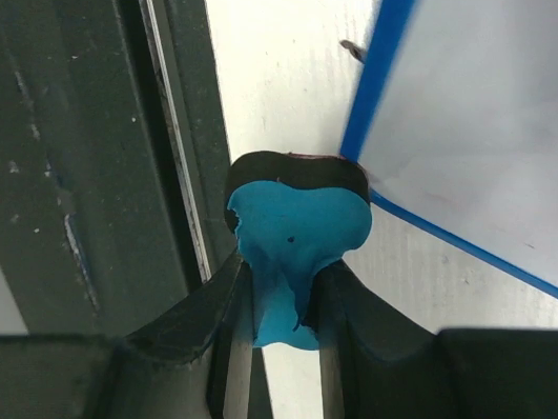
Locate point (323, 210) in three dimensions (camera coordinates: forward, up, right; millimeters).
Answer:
(114, 0, 11)

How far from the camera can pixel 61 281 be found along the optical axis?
0.26 meters

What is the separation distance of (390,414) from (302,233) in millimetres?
66

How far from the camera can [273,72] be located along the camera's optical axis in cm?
15.6

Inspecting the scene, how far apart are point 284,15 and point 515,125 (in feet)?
0.26

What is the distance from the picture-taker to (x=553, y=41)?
11.9cm

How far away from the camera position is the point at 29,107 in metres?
0.21

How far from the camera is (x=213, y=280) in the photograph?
11.5cm

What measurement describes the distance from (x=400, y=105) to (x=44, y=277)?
223 millimetres

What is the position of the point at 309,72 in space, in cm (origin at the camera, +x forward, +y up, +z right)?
(15.1, 4.6, 1.0)

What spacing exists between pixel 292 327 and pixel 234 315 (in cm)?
4.0

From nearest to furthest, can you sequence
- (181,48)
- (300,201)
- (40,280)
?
(300,201), (181,48), (40,280)

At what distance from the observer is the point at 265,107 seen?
0.16 metres

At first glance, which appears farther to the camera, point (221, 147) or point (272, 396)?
point (272, 396)

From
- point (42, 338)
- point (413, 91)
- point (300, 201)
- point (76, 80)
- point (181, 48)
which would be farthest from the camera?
point (76, 80)

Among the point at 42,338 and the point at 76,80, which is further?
the point at 76,80

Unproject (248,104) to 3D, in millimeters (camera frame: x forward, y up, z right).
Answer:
(166, 38, -11)

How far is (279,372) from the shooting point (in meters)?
0.22

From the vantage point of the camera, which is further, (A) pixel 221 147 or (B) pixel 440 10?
(A) pixel 221 147

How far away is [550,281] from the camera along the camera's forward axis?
0.480 ft

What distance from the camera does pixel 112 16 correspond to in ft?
0.57

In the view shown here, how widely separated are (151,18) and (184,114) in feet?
0.12

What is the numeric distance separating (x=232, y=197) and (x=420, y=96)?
0.07m
